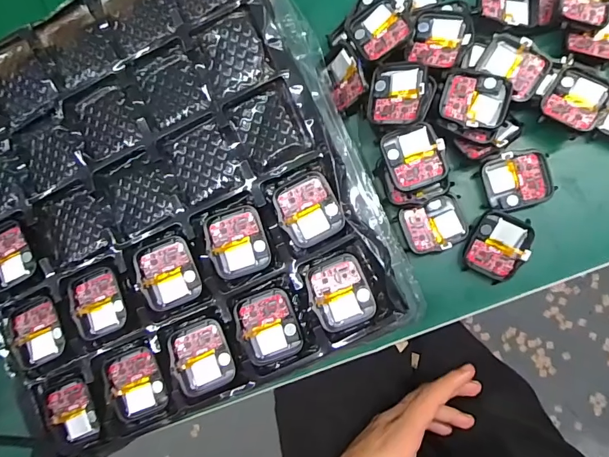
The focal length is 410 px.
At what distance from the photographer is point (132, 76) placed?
27.7 cm

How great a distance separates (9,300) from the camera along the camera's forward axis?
275 mm

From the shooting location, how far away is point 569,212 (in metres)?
0.28

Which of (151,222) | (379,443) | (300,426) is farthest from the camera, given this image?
(300,426)

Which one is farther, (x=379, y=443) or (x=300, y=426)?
(x=300, y=426)

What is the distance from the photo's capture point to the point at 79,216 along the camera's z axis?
0.910ft

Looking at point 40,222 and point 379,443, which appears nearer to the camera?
point 40,222

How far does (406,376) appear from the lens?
0.41 metres

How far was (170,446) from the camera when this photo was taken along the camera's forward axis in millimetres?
997

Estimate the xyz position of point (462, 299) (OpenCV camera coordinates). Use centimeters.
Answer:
(11.2, 5.0, 29.2)

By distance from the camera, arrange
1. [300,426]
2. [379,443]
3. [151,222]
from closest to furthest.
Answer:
[151,222] → [379,443] → [300,426]

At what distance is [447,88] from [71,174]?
0.850ft

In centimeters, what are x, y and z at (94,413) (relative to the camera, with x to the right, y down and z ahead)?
(-13.5, 11.9, 26.7)

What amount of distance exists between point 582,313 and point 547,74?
0.85m

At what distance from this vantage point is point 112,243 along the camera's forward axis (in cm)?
26.9

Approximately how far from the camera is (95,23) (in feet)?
0.93

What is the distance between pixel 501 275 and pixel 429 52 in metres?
0.16

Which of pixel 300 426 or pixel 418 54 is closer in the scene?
pixel 418 54

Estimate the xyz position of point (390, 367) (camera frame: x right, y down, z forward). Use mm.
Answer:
(83, 135, 402)

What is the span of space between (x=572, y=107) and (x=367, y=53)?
13.9 cm

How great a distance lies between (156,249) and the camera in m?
0.26

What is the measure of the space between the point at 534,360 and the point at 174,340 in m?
0.92

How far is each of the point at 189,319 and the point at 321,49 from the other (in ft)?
0.68
